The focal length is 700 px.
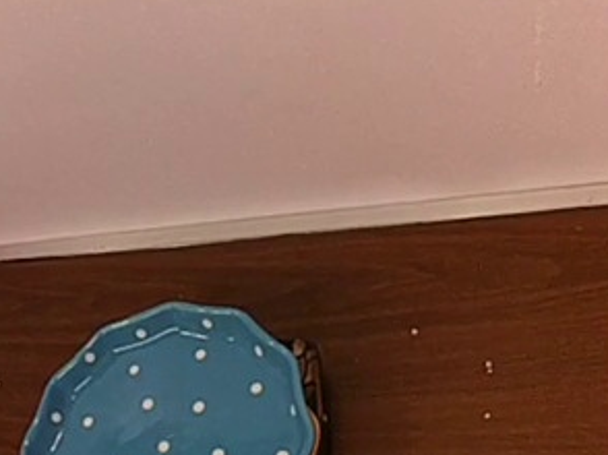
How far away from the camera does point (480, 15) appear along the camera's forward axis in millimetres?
439

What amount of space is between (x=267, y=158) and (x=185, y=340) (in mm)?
171

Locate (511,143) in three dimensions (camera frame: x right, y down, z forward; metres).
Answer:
(0.158, -0.064, 0.516)

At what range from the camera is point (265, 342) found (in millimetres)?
416

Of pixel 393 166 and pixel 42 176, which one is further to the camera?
pixel 42 176

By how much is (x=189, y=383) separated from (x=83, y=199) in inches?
9.92

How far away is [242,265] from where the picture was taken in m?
0.556

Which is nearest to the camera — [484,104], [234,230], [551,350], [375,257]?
[551,350]

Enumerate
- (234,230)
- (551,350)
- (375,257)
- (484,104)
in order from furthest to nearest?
(234,230) > (375,257) > (484,104) > (551,350)

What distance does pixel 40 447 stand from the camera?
0.423m

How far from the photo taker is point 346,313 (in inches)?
19.71

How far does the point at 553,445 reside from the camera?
39.5cm

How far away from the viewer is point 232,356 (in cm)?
43.0

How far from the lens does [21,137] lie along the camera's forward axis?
22.04 inches

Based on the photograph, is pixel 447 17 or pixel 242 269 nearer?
pixel 447 17

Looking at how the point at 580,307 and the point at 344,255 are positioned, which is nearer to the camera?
the point at 580,307

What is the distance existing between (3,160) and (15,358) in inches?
6.90

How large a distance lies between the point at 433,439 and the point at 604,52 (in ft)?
0.934

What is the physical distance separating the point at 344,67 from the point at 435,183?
0.129 m

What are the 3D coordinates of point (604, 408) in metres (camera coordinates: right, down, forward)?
(0.188, 0.112, 0.401)

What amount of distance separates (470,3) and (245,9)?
0.490 ft

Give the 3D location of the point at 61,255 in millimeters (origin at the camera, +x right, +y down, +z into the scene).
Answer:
(-223, 26, 621)

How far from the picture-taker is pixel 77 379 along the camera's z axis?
0.450 meters
